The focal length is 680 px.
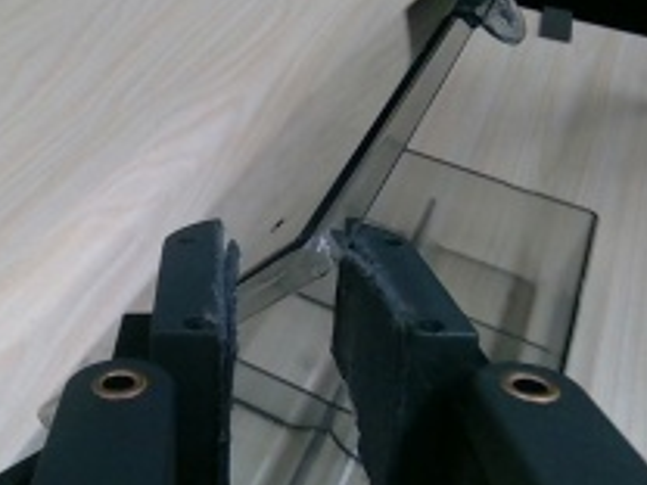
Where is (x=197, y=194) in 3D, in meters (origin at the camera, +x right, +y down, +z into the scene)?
(-0.062, -0.024, 0.325)

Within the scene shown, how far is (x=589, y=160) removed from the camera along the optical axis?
0.390 meters

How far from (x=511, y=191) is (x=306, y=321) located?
14.3 centimetres

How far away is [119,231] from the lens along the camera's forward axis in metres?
0.301

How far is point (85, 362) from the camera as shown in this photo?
0.818ft

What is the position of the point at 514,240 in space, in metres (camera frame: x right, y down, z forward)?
(0.088, -0.001, 0.334)

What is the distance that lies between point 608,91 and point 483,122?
0.096 m

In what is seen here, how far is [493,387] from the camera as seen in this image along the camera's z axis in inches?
2.84

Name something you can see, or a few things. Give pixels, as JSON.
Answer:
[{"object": "lid", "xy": [374, 169]}]

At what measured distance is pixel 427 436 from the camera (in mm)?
77

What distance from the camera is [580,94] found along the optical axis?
43.9cm

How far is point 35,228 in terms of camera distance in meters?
0.294

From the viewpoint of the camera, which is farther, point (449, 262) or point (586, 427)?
point (449, 262)

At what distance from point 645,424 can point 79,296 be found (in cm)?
22.5

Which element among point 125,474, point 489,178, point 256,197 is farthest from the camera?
point 489,178

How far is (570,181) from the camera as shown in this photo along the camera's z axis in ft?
1.227

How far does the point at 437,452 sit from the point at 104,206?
263 millimetres
